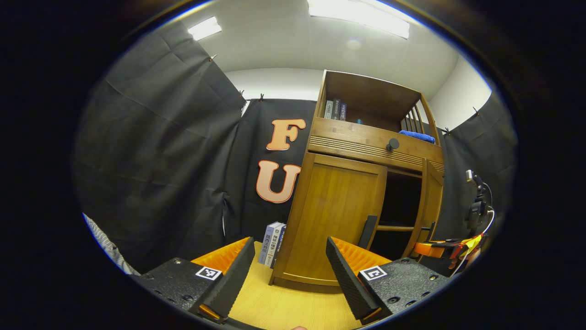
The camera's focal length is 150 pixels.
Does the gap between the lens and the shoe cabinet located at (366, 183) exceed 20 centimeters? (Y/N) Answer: Y
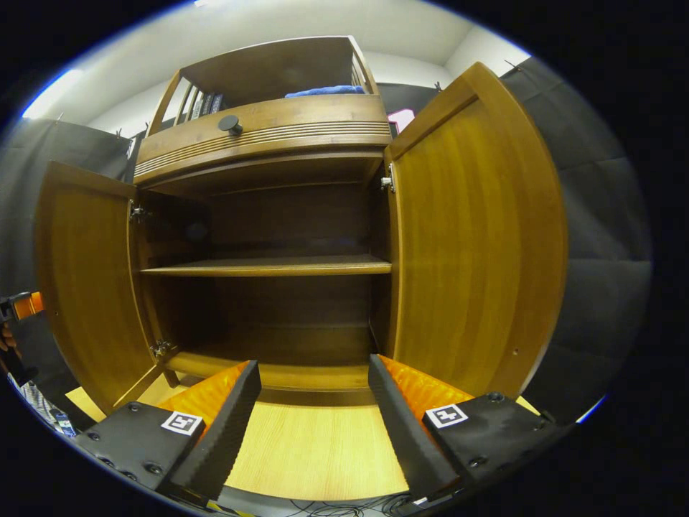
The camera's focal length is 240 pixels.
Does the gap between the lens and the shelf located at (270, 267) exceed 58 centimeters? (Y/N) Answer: N
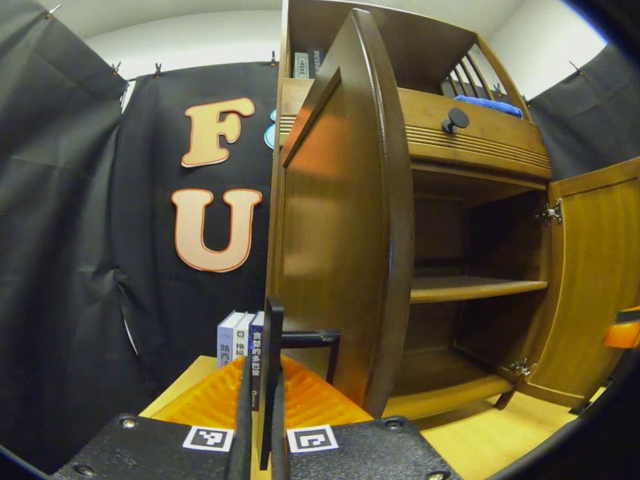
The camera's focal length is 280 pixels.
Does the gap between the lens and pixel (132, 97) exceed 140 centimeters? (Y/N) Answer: N
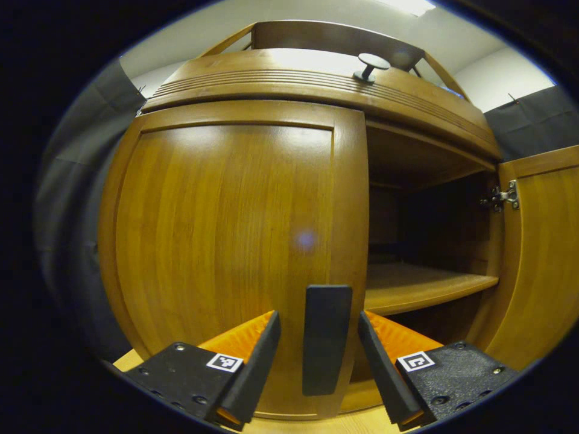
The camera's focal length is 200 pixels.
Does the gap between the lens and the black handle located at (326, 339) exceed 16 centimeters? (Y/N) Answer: N
